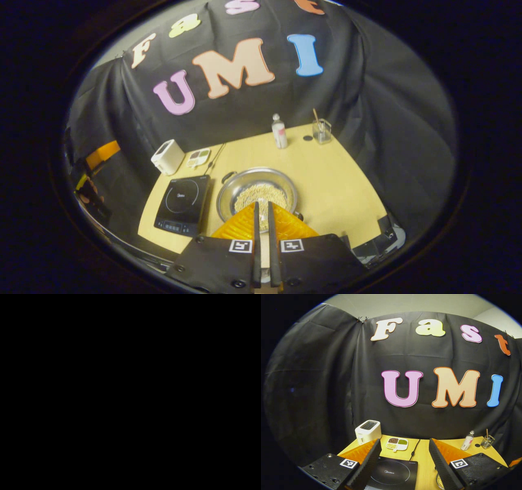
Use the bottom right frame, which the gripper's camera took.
- From this vantage point, how far off is the surface at <364, 351> in inches?
= 28.4
- what's the real distance the surface at <433, 355> to the surface at <350, 353>
Measure in inches.
= 26.4
- Find the distance between the surface at <377, 442> and the camera. Measure in inches.
= 5.1
- Tell me how far into the scene the surface at <350, 353> sits, measured from the camera. Measure in inches.
= 28.9
